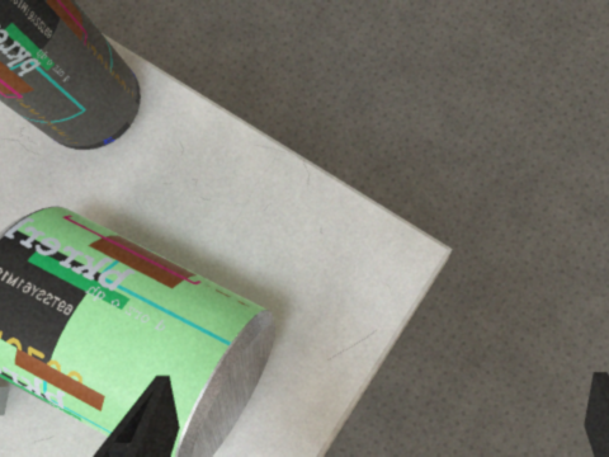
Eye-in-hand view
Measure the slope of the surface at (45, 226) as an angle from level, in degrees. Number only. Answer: 46
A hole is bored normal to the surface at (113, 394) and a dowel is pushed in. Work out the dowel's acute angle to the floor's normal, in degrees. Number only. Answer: 26
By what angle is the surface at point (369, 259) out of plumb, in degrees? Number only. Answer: 90
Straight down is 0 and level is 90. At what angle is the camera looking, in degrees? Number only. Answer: 15
